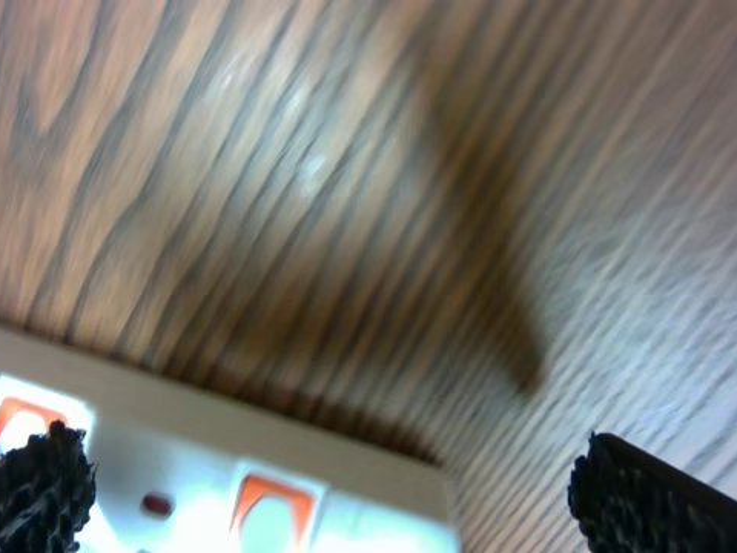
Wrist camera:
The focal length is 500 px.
Depth estimate for the spot at (161, 68), please. (Unit: cm) 9.8 cm
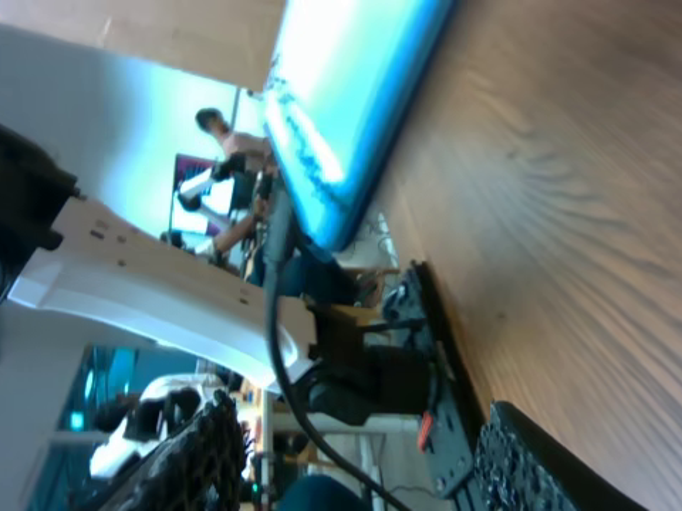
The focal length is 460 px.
Depth estimate for the spot at (243, 290), please. (Unit: cm) 35.7 cm
